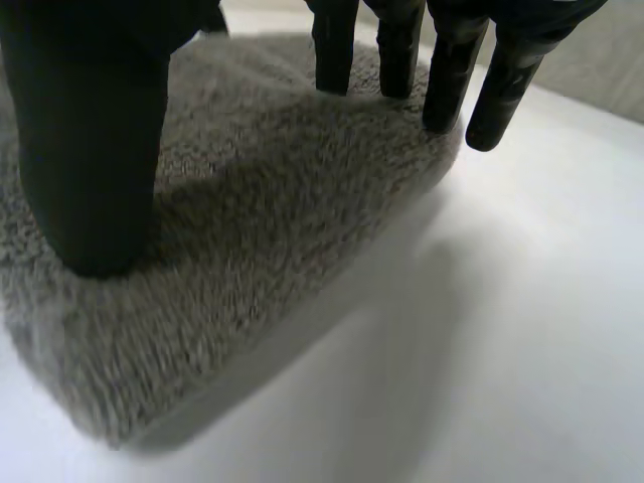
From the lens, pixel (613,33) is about 50.6 centimeters away.
